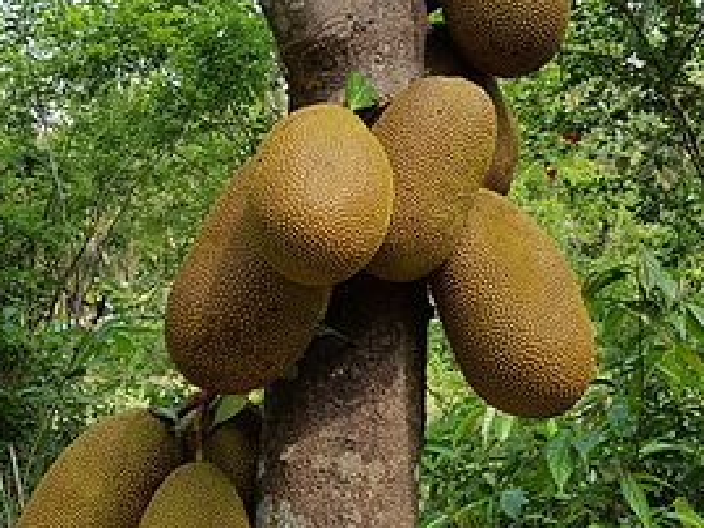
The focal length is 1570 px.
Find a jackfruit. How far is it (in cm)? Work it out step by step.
Location: (236, 304)
Edges: (234, 176), (244, 390)
Size in the image = √((244 − 234)² + (390 − 176)²) = 214 px
Physical size ≈ 34.3 cm
Depth = focal length × physical size ÷ size in the image = 1570 × 34.3 ÷ 214 = 251.6 cm
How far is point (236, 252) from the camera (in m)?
2.538
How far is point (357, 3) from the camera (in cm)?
270.1
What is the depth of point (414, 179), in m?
2.535
